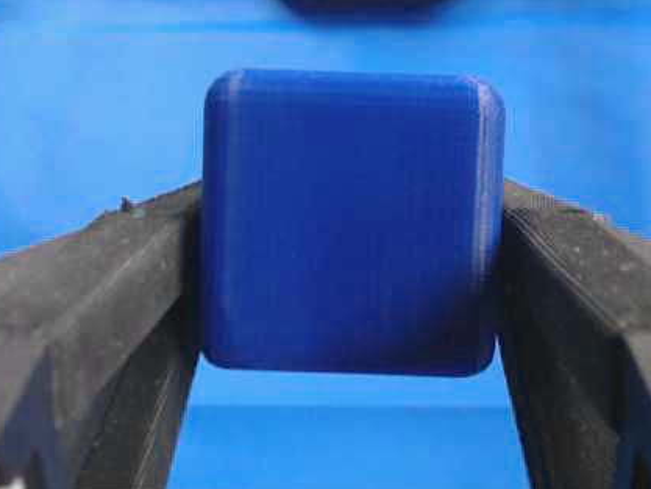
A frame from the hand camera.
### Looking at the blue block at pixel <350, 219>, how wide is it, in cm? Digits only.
4.2

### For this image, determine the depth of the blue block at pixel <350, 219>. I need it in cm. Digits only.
13.7

